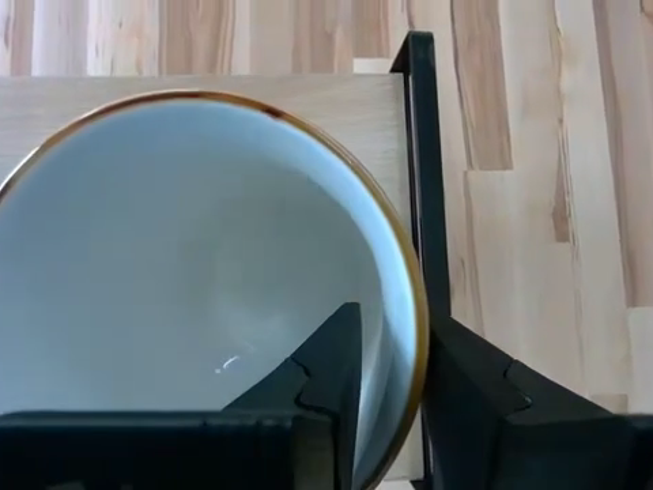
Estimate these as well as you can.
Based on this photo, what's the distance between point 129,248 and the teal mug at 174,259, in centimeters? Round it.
1cm
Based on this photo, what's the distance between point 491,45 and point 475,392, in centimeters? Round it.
39cm
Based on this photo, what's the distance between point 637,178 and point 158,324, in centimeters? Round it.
41cm
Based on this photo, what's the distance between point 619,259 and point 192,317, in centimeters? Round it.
37cm
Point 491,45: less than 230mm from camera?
no
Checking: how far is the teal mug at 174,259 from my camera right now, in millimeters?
122mm
